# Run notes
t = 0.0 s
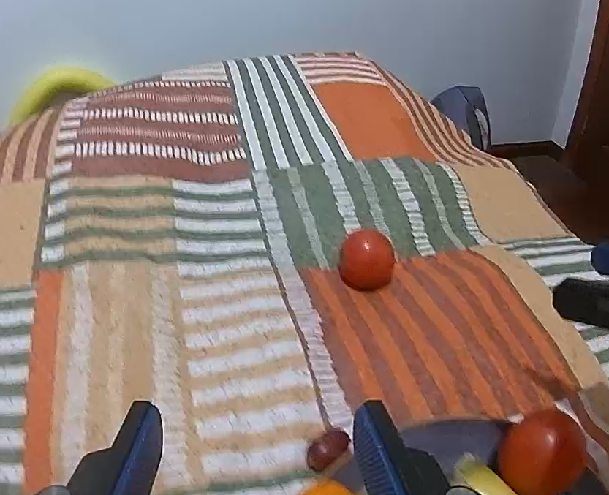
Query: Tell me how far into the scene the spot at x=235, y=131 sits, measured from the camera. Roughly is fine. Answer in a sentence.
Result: I'd estimate 49 centimeters.
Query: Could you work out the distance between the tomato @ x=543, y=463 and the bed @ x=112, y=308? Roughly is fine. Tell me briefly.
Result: Close to 29 centimeters.
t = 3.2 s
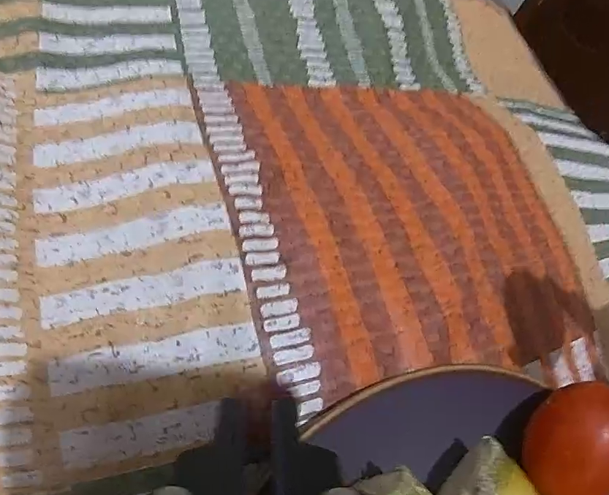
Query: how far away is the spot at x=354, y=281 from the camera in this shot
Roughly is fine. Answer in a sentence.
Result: That's 18 centimeters.
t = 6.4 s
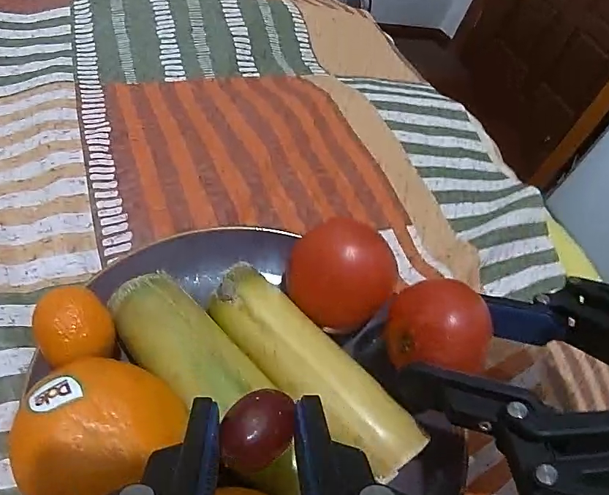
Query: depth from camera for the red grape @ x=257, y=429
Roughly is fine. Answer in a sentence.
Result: It's about 13 centimeters away.
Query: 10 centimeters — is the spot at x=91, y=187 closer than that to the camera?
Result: No.
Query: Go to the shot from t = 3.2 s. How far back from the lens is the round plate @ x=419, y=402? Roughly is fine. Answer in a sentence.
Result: It's 15 centimeters away.
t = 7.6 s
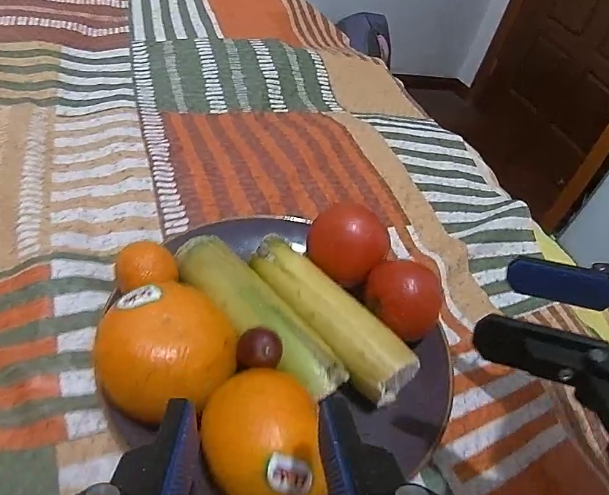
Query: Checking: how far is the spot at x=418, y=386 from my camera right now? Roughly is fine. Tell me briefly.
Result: 24 centimeters or so.
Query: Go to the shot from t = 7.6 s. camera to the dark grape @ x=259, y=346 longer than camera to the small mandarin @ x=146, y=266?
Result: No.
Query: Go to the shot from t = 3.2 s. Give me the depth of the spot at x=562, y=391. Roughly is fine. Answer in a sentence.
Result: The depth is 14 centimeters.
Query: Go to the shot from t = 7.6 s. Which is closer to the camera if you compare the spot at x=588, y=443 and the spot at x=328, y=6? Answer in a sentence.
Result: The spot at x=588, y=443 sits closer.
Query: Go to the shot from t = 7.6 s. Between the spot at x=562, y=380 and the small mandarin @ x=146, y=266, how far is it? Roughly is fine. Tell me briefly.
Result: Roughly 20 centimeters in a straight line.
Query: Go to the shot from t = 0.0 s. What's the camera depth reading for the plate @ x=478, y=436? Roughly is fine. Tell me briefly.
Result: About 23 centimeters from the camera.
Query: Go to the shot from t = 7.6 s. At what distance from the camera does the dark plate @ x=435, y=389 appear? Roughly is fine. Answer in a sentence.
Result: It's roughly 23 centimeters from the lens.
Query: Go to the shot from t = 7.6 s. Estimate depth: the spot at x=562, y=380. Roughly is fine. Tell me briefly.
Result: About 13 centimeters from the camera.
